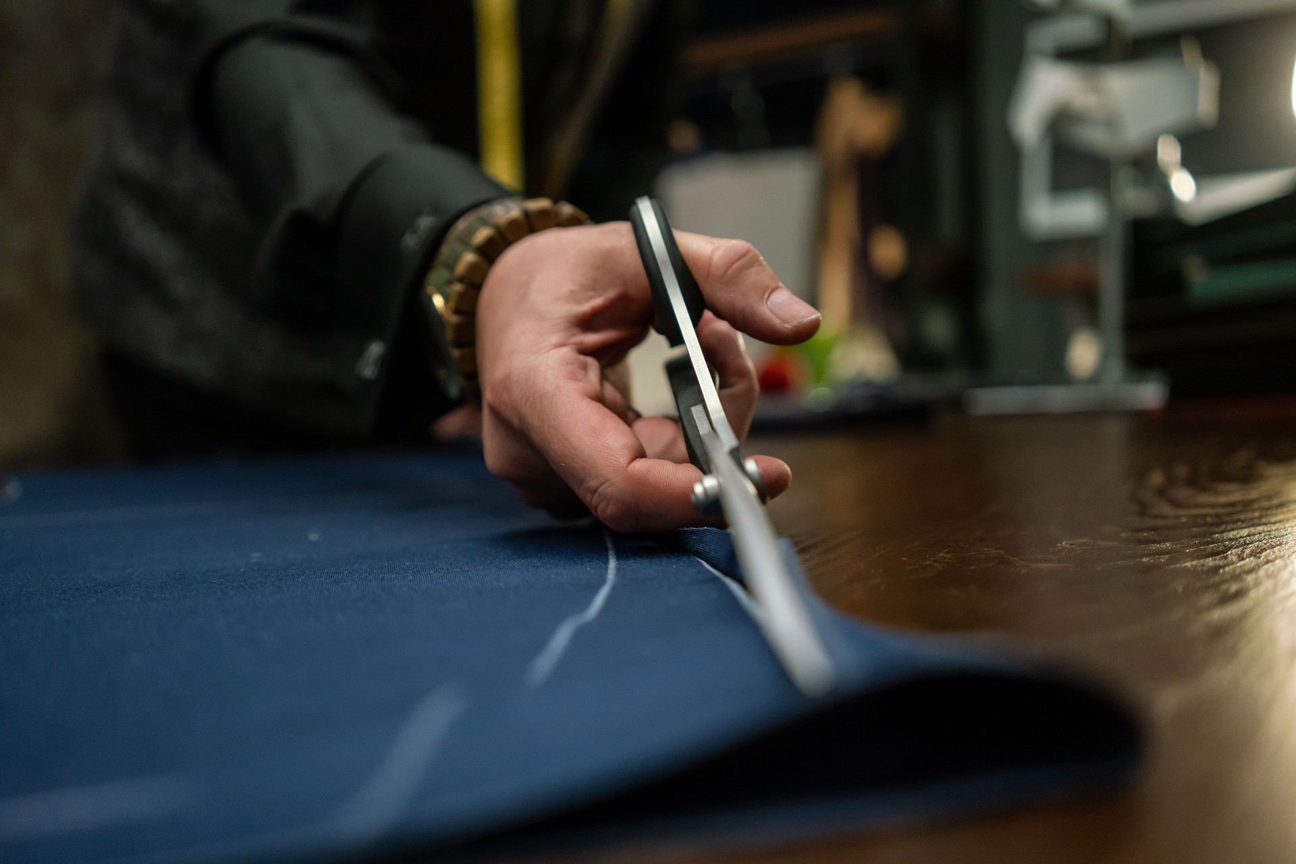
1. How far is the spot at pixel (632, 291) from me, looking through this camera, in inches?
22.8 in
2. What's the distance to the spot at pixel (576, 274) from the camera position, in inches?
22.8 in
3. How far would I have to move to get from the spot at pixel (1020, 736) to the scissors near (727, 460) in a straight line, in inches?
5.9 in
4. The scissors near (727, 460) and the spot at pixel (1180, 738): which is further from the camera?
the scissors near (727, 460)
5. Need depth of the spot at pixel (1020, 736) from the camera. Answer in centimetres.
32.5 cm
